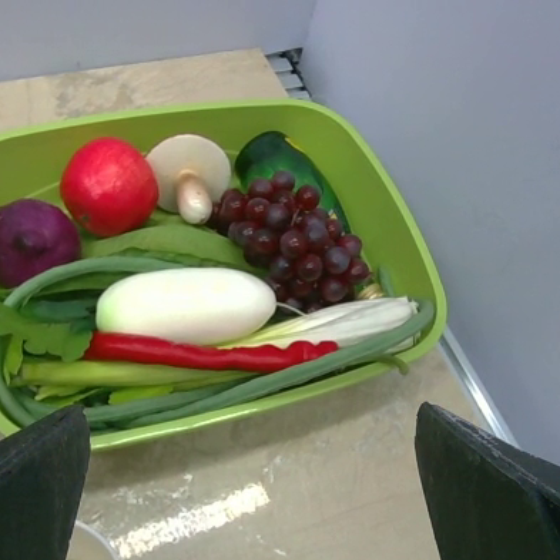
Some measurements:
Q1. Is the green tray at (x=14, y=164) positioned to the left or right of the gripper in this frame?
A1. left

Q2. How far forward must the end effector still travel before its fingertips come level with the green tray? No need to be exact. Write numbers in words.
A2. thirty-three centimetres

